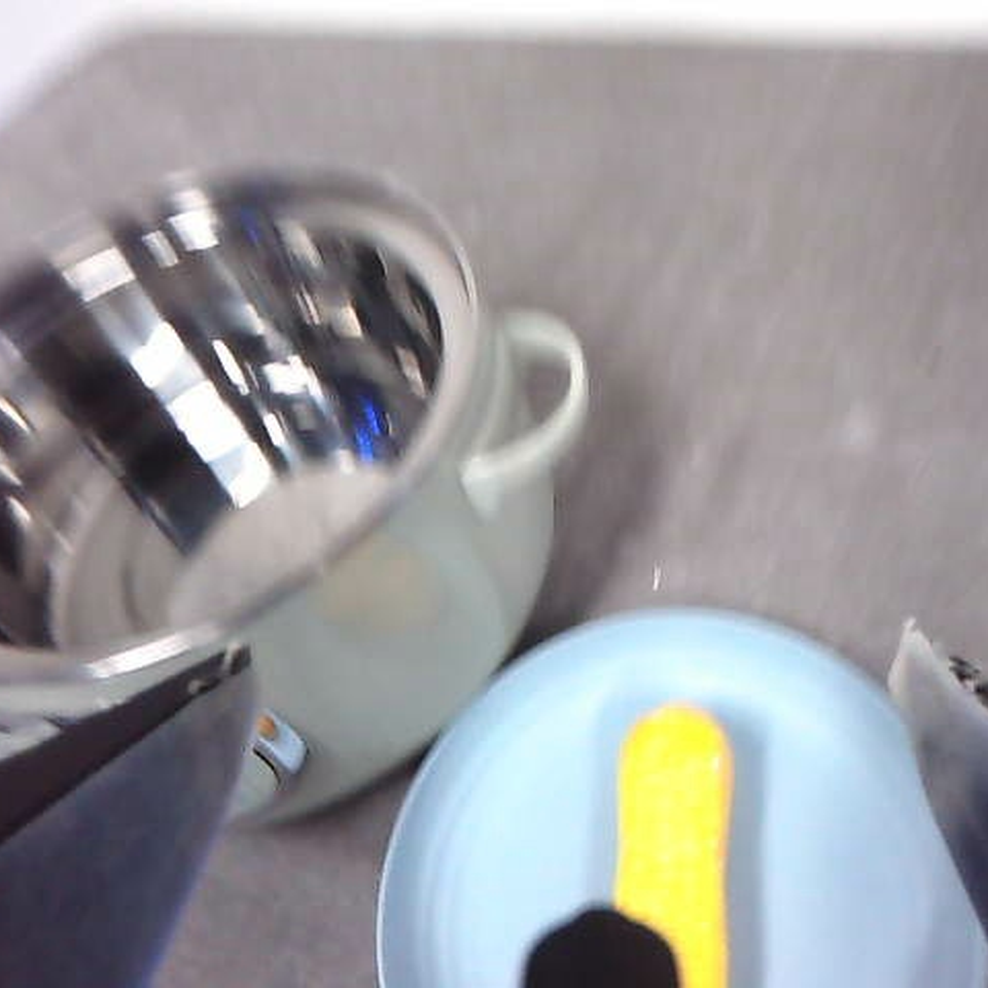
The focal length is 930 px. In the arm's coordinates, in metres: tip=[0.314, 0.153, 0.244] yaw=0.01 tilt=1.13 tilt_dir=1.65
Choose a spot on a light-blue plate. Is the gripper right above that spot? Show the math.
Light-blue plate: at (847, 896)
Where the gripper would land: below the picture
Gap right in the picture ≈ 0.058 m
Gap up in the picture ≈ 0.043 m
Picture right, in the arm's axes = (cos(yaw), sin(yaw)) = (cos(0.01), sin(0.01)) = (1.000, 0.010)
Picture up, in the arm's axes = (-sin(yaw), cos(yaw)) = (-0.010, 1.000)
Move = gap right × picture right + gap up × picture up = 0.058 × (1.000, 0.010) + 0.043 × (-0.010, 1.000) = (0.058, 0.044) m
Goal = tip + move = (0.314, 0.153) + (0.058, 0.044) = (0.372, 0.197) m
Distance to move = √(0.058² + 0.044²) = 0.073 m
Lined up (within 0.02 m)? 0.073 ≥ 0.02, so no
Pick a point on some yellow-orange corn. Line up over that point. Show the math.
Yellow-orange corn: at (678, 766)
Where the gripper would land: below the picture
Gap right in the picture ≈ 0.007 m
Gap up in the picture ≈ 0.075 m
Picture right, in the arm's axes = (cos(yaw), sin(yaw)) = (cos(0.01), sin(0.01)) = (1.000, 0.010)
Picture up, in the arm's axes = (-sin(yaw), cos(yaw)) = (-0.010, 1.000)
Move = gap right × picture right + gap up × picture up = 0.007 × (1.000, 0.010) + 0.075 × (-0.010, 1.000) = (0.006, 0.075) m
Goal = tip + move = (0.314, 0.153) + (0.006, 0.075) = (0.320, 0.228) m
Distance to move = √(0.006² + 0.075²) = 0.075 m
Lined up before moving (within 0.02 m)? 0.075 ≥ 0.02, so no
